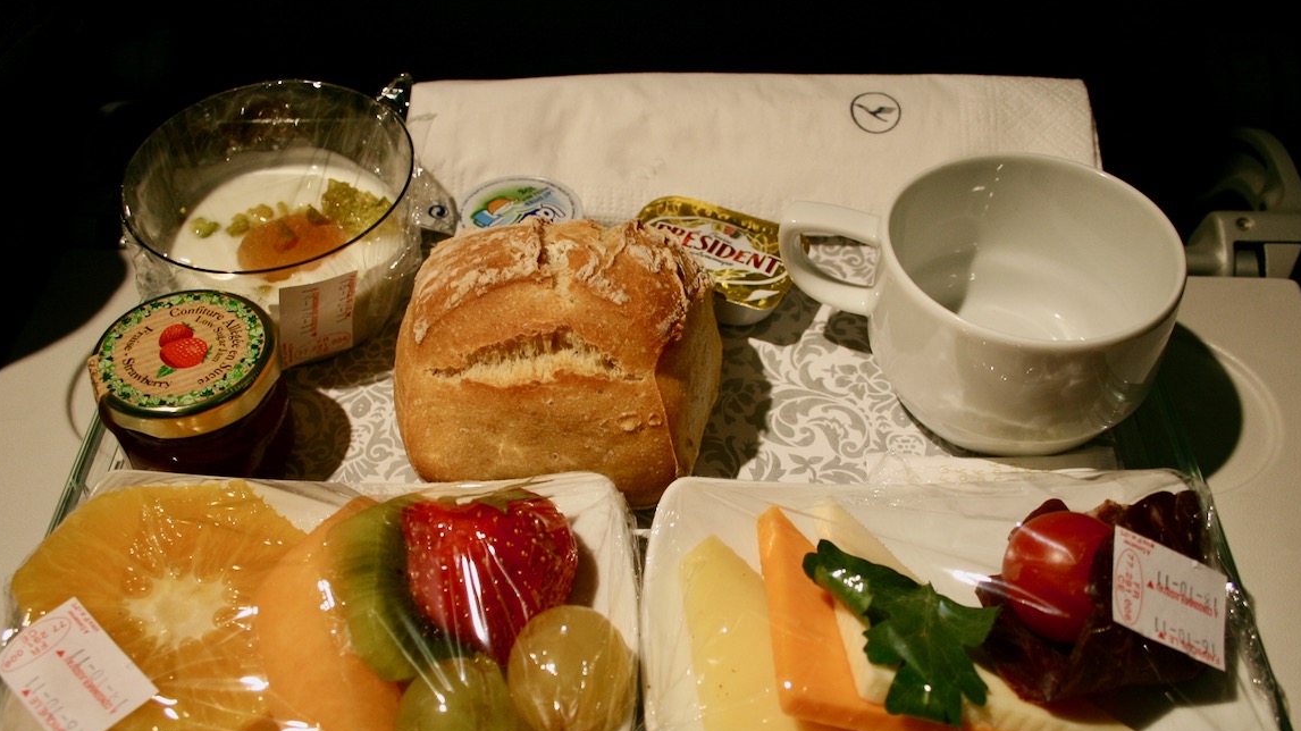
- Assess if the spot at pixel <396, 712> is at a larger distance from the camera than the spot at pixel <1227, 240>.
= No
- How much distance lies between the white paper napkin at <736, 134> and the spot at pixel <311, 164>, point to point in cm? Just the number.
= 13
- Which is closest to the camera between the spot at pixel <1033, 186> and the white paper napkin at <736, 134>?
= spot at pixel <1033, 186>
- How far is the spot at pixel <396, 712> away from the spot at pixel <1227, 240> in cm? Just the number.
= 28
- Give the depth of the spot at pixel <311, 164> relative to the camera. (Unit: cm) Just the number.
= 37
